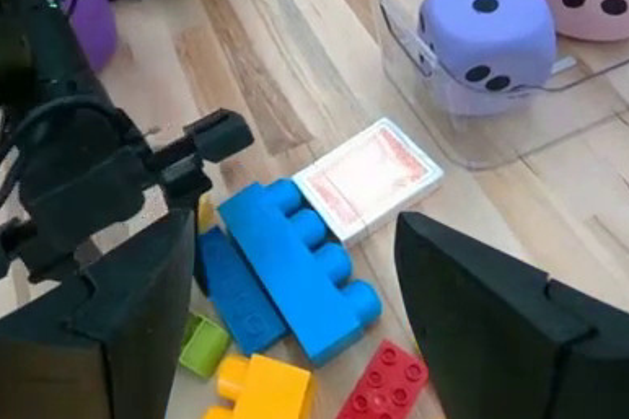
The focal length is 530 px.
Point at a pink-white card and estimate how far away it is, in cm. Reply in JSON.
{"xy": [378, 172], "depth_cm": 39.2}
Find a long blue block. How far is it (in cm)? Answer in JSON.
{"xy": [302, 266], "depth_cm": 35.3}
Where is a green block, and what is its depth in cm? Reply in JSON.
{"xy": [204, 343], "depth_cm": 35.0}
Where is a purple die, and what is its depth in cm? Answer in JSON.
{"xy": [486, 18], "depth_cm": 36.3}
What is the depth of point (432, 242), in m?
0.088
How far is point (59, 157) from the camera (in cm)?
26.1
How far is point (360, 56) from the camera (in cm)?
48.3
